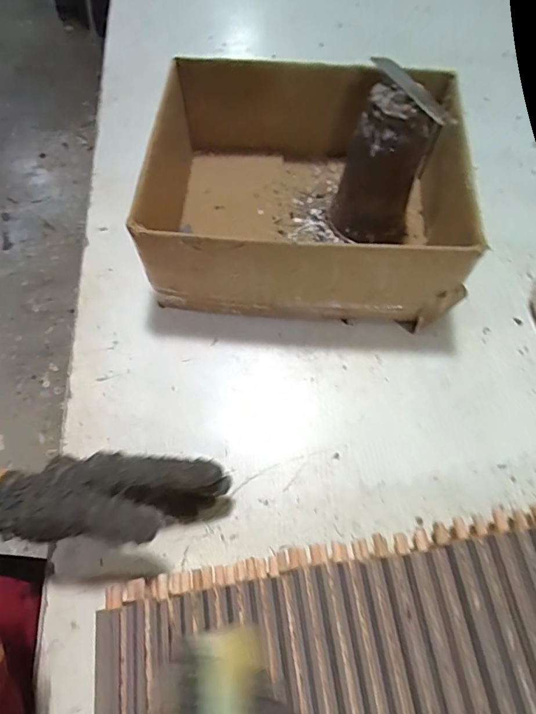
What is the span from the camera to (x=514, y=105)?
0.666 metres

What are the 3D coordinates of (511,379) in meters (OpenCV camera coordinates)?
(0.254, 0.023, 0.480)

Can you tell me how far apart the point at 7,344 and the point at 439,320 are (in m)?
1.368

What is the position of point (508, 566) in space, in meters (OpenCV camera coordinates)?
(0.188, 0.164, 0.361)

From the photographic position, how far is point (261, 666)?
0.936 feet

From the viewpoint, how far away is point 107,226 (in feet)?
1.831

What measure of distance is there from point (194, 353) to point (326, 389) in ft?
0.477

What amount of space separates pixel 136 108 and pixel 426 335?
18.96 inches

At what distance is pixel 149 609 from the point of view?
0.350 m

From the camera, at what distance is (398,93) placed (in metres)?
0.416

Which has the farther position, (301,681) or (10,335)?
(10,335)

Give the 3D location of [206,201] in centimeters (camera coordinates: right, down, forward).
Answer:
(-7.7, -19.4, 57.5)

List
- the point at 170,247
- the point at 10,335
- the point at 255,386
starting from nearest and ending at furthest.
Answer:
the point at 170,247
the point at 255,386
the point at 10,335

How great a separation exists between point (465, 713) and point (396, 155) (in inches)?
18.10

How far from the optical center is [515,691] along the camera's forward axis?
326 mm

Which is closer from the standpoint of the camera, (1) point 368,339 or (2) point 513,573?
(2) point 513,573

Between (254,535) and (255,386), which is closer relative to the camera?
(254,535)

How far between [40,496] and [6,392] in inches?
47.55

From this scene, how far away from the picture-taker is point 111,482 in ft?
1.148

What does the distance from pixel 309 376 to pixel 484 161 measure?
381 mm

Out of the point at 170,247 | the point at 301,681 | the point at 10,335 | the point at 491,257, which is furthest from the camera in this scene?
the point at 10,335

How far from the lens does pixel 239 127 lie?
57.0 cm

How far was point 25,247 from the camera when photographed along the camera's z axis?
1524 mm
